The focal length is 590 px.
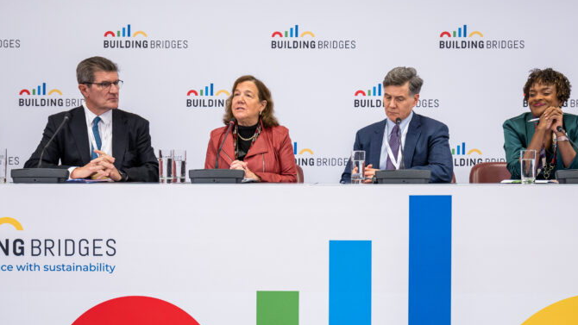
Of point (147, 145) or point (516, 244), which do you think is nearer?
point (516, 244)

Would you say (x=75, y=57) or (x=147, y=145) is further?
(x=75, y=57)

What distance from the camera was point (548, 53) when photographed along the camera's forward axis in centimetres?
472

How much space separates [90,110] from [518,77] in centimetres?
329

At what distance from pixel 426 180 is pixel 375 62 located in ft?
7.91

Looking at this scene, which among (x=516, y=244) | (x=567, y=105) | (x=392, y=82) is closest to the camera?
(x=516, y=244)

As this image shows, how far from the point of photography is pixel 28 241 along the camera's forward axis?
2.44 m

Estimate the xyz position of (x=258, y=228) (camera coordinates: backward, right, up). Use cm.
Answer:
(-242, -12, -27)

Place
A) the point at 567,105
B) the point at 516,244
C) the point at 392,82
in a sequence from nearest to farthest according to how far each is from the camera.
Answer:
1. the point at 516,244
2. the point at 392,82
3. the point at 567,105

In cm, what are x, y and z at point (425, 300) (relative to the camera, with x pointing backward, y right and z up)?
(-238, 56, -56)

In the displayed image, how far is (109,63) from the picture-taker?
361cm

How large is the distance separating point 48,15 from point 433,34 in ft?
10.3

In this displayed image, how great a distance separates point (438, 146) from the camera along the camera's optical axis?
11.4 feet

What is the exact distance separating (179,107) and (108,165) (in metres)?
1.80

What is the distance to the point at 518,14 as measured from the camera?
187 inches

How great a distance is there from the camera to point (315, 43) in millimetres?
4815

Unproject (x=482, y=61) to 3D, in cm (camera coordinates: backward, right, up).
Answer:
(-475, 158, 82)

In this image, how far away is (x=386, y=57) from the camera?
478cm

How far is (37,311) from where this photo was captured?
242 centimetres

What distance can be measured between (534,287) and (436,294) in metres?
0.40

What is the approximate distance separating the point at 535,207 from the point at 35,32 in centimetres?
416

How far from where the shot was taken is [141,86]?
192 inches
